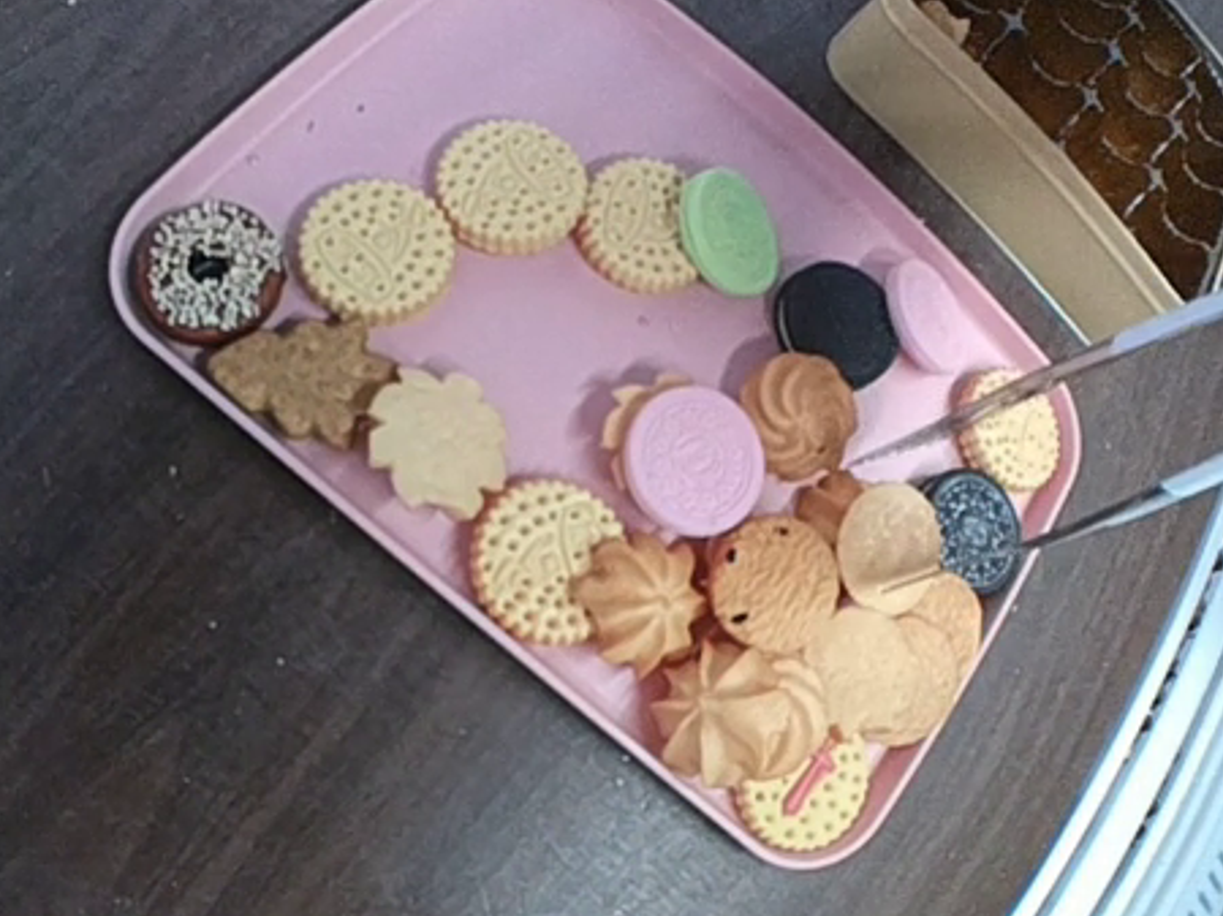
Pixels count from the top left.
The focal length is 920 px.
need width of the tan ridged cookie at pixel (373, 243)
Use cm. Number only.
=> 4.7
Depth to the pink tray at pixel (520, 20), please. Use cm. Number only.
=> 29.0
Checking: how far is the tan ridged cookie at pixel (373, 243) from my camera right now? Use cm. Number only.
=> 26.2
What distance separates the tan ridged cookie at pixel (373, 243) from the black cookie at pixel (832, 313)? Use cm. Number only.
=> 15.3
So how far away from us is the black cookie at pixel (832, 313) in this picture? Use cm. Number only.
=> 28.6
